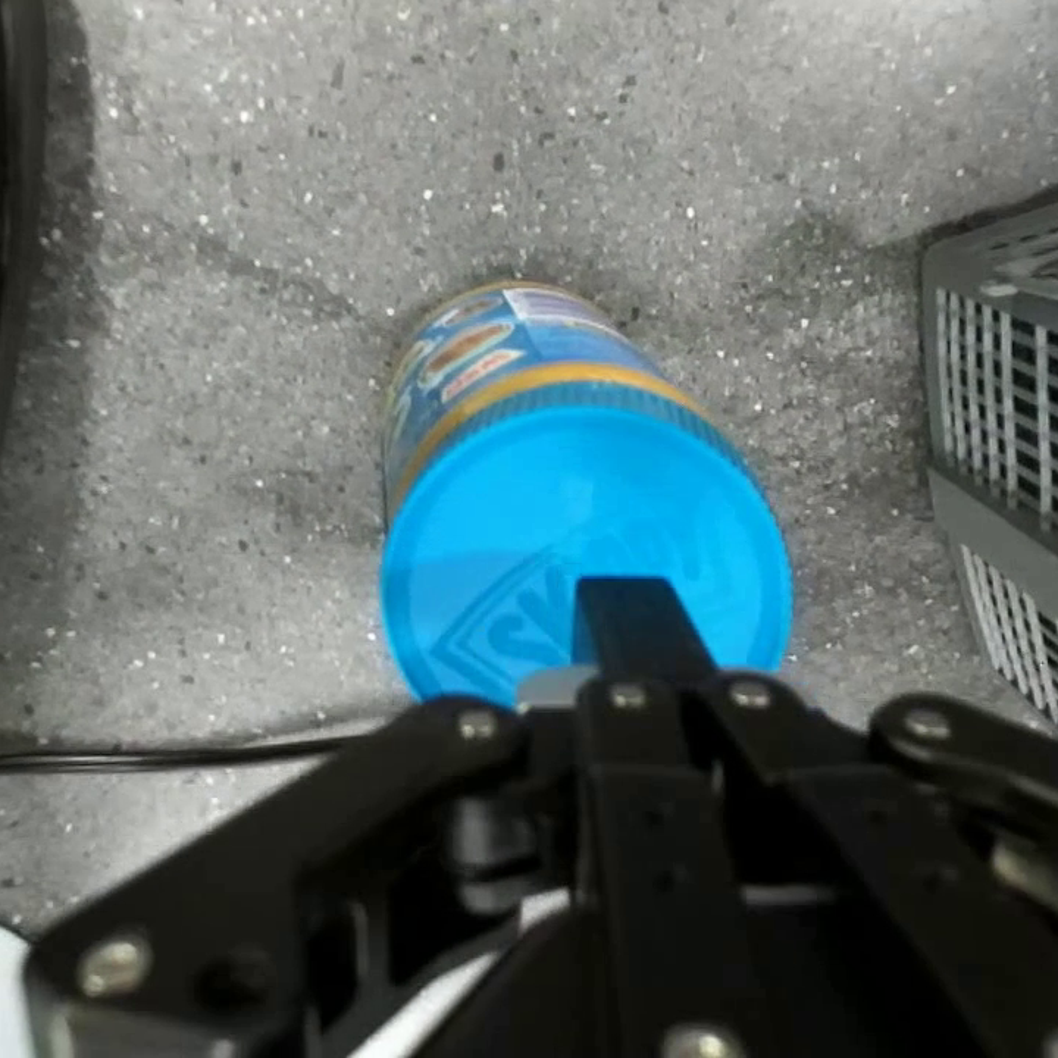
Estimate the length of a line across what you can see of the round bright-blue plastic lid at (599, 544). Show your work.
True size: about 6.8 cm
Edges: (381, 575), (775, 521)
Size in the image = sqrt((775 - 381)^2 + (575 - 521)^2) = 398 px
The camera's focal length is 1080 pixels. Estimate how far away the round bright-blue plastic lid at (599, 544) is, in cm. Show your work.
Depth = focal length * true size / size in the image = 1080 * 6.8 / 398 = 18.5 cm
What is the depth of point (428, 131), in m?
0.280
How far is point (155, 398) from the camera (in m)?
0.302
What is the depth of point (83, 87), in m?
0.271
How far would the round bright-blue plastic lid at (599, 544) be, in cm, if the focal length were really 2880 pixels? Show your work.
Depth = focal length * true size / size in the image = 2880 * 6.8 / 398 = 49.2 cm
